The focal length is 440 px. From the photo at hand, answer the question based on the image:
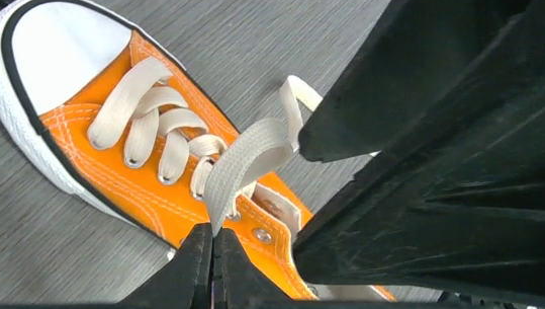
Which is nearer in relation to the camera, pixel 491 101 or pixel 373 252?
pixel 491 101

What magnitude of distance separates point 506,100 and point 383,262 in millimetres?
47

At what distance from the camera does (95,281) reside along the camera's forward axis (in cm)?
21.3

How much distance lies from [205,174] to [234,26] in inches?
5.22

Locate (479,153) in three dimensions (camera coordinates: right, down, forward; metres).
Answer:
(0.039, 0.000, 0.088)

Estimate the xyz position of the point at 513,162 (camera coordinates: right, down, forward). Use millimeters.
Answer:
(45, 2, 89)

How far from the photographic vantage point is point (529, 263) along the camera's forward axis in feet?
0.334

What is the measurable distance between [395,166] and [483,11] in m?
0.068

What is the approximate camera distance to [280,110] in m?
0.301

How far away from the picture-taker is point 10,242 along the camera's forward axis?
19.2 cm

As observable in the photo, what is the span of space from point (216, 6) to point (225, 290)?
0.760 feet

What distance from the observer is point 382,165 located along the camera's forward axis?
0.095 m

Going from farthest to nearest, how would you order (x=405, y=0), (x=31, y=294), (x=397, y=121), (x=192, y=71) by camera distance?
1. (x=192, y=71)
2. (x=31, y=294)
3. (x=397, y=121)
4. (x=405, y=0)

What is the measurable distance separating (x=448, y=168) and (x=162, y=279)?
0.209 feet

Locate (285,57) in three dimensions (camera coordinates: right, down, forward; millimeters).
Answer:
(8, -67, 310)

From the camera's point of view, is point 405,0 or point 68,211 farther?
point 68,211

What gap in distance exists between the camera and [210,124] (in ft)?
0.736

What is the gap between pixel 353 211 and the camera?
9.9cm

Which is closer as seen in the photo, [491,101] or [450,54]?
[491,101]

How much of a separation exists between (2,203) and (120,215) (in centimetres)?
5.7

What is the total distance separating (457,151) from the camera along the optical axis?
8.7 centimetres

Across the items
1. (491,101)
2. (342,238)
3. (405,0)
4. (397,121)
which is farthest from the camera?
(397,121)

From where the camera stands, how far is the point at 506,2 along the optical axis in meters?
0.132
